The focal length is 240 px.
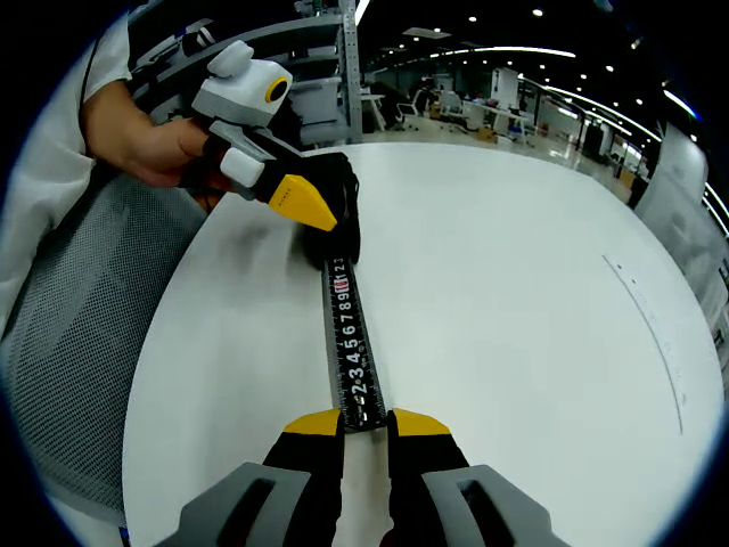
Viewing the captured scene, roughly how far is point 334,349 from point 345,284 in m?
0.052

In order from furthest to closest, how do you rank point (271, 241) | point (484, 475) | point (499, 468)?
1. point (271, 241)
2. point (499, 468)
3. point (484, 475)

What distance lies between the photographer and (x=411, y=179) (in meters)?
0.322

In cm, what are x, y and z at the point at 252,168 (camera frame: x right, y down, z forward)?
(-8.2, -8.5, 14.1)

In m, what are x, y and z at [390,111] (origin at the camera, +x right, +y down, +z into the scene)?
(0.400, -3.264, 3.552)

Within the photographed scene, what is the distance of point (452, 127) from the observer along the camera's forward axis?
3.710m

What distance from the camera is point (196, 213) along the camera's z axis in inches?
12.13

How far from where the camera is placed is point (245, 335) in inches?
6.36

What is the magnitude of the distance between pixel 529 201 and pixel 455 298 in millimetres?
248

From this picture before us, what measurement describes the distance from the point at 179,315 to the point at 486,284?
27.8 cm

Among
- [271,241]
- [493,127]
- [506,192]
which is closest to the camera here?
[271,241]

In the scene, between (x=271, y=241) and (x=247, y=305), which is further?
(x=271, y=241)

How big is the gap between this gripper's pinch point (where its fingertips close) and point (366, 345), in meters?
0.032

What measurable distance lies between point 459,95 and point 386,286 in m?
5.963

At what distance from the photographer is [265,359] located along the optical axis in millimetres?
149

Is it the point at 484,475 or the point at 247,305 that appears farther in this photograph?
the point at 247,305

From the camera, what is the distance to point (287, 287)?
0.193 meters

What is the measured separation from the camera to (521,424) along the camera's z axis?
111 millimetres

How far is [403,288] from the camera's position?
0.611 ft

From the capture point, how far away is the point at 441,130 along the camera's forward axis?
135.59 inches

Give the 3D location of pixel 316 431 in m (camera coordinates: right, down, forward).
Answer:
(-0.020, 0.054, 0.079)

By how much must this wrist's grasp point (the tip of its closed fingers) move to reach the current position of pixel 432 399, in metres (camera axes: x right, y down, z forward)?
(0.034, 0.004, 0.004)

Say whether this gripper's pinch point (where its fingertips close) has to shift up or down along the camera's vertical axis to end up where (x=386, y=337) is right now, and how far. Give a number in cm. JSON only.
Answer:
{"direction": "up", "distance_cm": 2.9}

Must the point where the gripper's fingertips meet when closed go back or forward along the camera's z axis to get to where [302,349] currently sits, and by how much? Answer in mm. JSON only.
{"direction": "forward", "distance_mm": 29}

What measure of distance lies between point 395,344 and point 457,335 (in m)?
0.044

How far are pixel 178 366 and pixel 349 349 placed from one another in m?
0.143
